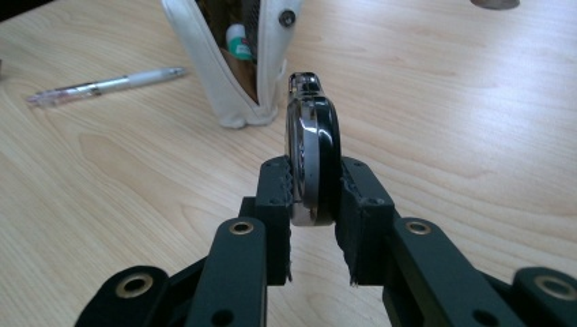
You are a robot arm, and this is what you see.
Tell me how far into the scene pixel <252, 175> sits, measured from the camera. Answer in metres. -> ~0.202 metres
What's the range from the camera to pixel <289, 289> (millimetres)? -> ~153 millimetres
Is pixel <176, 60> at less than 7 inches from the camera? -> No
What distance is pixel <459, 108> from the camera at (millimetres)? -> ~228 millimetres
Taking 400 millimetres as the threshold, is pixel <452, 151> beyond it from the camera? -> No
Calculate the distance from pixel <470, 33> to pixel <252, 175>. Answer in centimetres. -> ~26.6 centimetres
